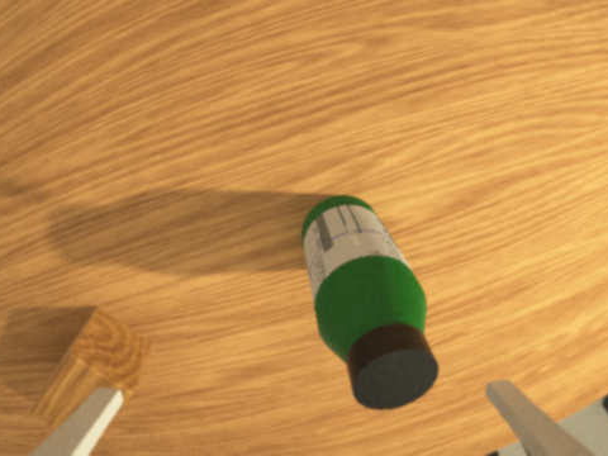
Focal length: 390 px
### Tell which is farther away: the surface at (129, 393) or the surface at (10, 335).
The surface at (10, 335) is more distant.

### Now determine: the block at (93, 367) or the bottle at (367, 303), which is farther from the camera?
The farther one is the block.

### Is the surface at (390, 270) more remote from the camera than the surface at (554, 215)?
Nope.

### If you stretched a string from the bottle at (367, 303) straight to the block at (93, 367), how long would it be?
Approximately 6.5 inches.

### The surface at (129, 393) from the surface at (20, 215), distance?
That's roughly 5.2 inches.

### Can you estimate how far the surface at (587, 190) is from the surface at (10, 335)?
Around 17.7 inches, point to point.

### How far does the camera sit from the surface at (587, 190)?
It's about 8.9 inches away.

